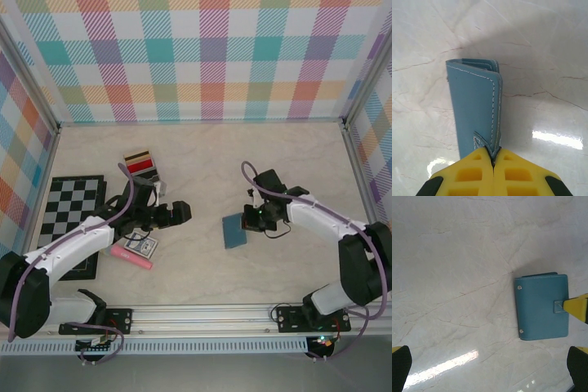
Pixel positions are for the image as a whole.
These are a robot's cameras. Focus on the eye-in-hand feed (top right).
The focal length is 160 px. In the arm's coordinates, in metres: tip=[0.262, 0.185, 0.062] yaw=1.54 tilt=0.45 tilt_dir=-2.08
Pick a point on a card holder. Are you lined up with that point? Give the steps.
Card holder: pixel (476, 102)
Spot straight below the gripper: (517, 123)
Gap right in the picture ~ -0.013 m
Gap up in the picture ~ 0.031 m
Picture right, in the arm's axes = (cos(yaw), sin(yaw)) = (cos(1.54), sin(1.54)) = (0.031, 1.000)
Picture up, in the arm's axes = (-sin(yaw), cos(yaw)) = (-1.000, 0.031)
Move = gap right * picture right + gap up * picture up = -0.013 * (0.031, 1.000) + 0.031 * (-1.000, 0.031) = (-0.031, -0.012) m
Goal = tip + move = (0.262, 0.185) + (-0.031, -0.012) = (0.231, 0.173) m
Distance to move = sqrt((-0.031)**2 + (-0.012)**2) = 0.033 m
Lined up (within 0.02 m)? 0.033 >= 0.02, so no
